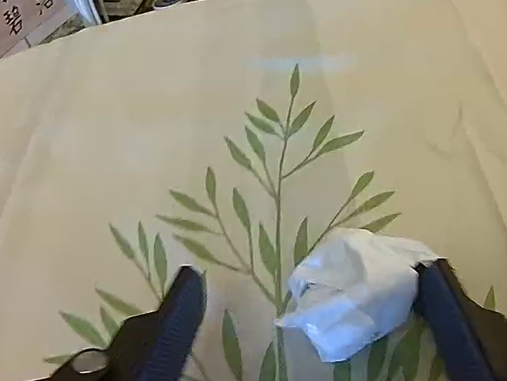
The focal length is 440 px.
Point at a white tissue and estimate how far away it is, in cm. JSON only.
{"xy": [355, 289], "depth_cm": 11.2}
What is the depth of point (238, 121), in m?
0.188
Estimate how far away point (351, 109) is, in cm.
18.7
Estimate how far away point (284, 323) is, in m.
0.122
